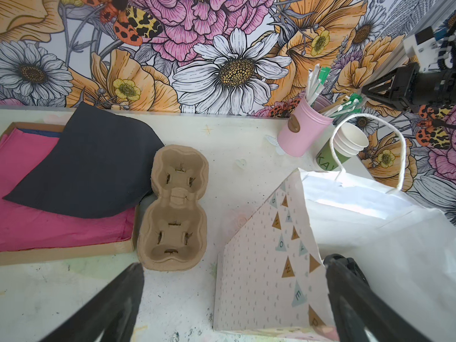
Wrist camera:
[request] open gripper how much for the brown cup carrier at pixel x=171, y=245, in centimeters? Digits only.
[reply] 9.1
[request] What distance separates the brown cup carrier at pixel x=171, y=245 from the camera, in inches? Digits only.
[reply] 13.1
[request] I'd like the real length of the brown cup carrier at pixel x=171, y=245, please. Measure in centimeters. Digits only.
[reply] 21.5
